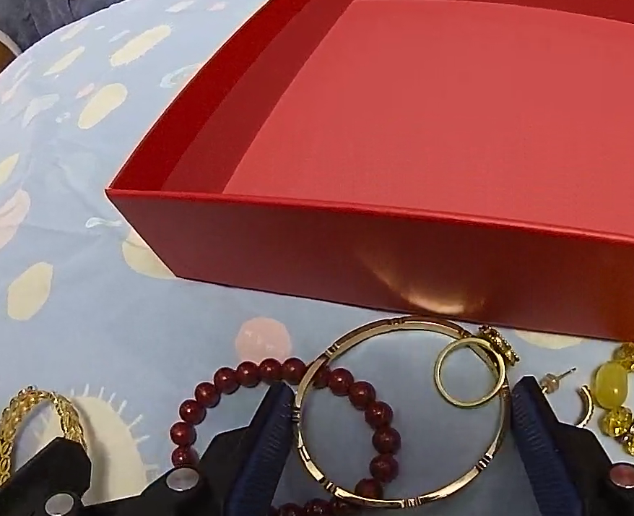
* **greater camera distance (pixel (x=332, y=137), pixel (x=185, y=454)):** pixel (x=332, y=137)
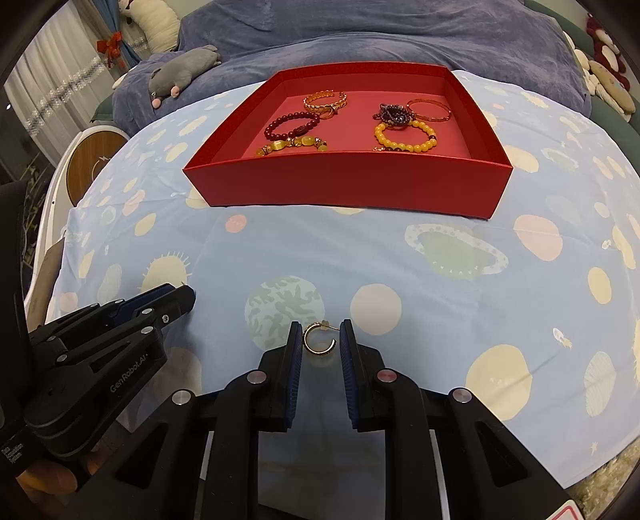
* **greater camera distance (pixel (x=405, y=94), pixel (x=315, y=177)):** pixel (x=405, y=94)
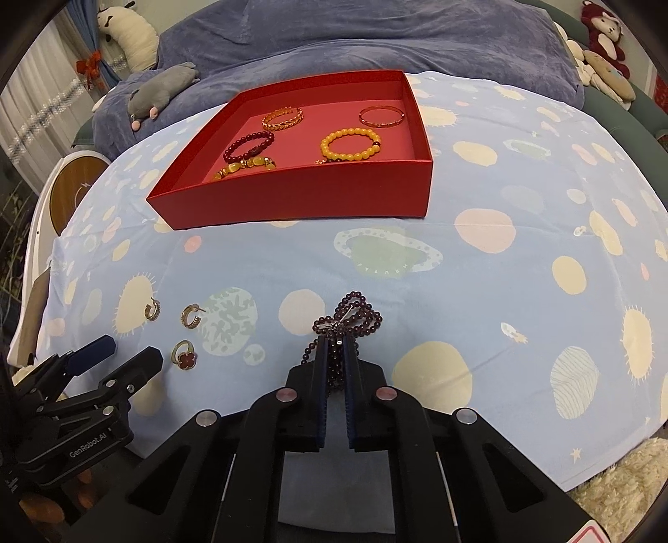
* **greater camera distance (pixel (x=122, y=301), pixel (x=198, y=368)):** pixel (x=122, y=301)
